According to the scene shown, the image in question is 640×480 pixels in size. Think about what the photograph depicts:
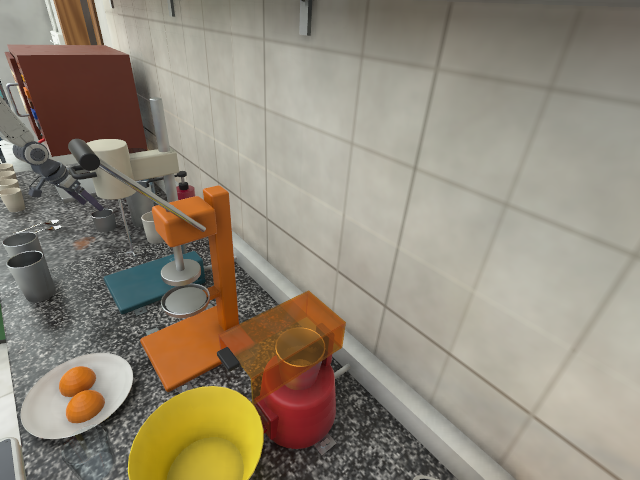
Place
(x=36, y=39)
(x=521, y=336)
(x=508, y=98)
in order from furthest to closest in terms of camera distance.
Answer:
(x=36, y=39) → (x=521, y=336) → (x=508, y=98)

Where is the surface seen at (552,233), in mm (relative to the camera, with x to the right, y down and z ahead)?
(295, -8, 454)

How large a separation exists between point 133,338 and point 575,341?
915 millimetres

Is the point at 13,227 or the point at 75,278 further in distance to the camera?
the point at 13,227

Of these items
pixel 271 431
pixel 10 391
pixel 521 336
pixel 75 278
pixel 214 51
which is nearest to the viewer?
pixel 521 336

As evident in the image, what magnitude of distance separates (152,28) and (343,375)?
1.30 meters

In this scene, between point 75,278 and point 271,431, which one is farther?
point 75,278

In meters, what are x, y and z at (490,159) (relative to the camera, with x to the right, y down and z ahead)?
(0.232, -0.109, 0.486)

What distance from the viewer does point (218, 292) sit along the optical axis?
0.84 m

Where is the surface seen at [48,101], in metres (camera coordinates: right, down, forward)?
(-0.956, -0.487, 1.258)

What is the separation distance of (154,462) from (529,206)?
0.71m

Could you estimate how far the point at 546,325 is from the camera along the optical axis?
495mm

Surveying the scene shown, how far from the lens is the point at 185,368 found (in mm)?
812

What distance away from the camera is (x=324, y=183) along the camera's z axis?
0.78 metres

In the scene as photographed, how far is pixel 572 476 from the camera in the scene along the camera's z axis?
1.752ft

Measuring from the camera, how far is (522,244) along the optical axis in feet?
1.60

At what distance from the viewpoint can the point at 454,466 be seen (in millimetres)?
663

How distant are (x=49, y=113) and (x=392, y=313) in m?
1.38

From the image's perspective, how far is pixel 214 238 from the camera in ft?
2.50

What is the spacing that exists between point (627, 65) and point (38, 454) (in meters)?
1.04

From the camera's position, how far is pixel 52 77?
4.057 feet

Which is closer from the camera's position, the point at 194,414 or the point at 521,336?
the point at 521,336

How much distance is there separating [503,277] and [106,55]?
149.8cm
